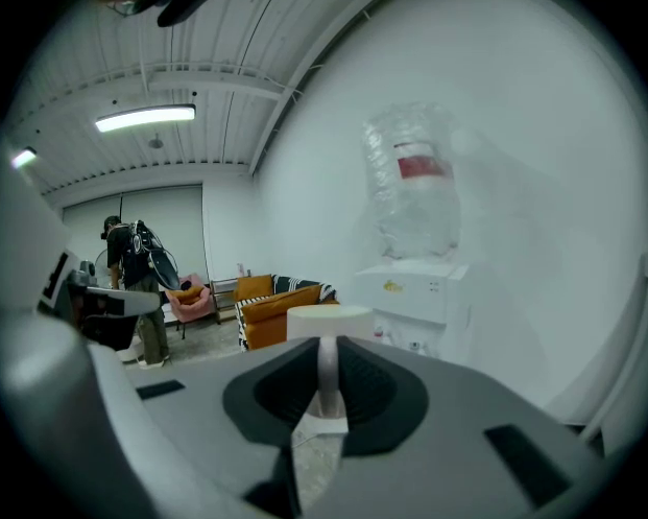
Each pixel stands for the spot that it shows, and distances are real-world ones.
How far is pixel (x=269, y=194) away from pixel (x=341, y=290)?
approx. 196.4 cm
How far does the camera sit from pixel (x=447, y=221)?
approx. 33.4 cm
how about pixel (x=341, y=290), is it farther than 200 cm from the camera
no
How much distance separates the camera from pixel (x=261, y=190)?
approx. 272.1 cm
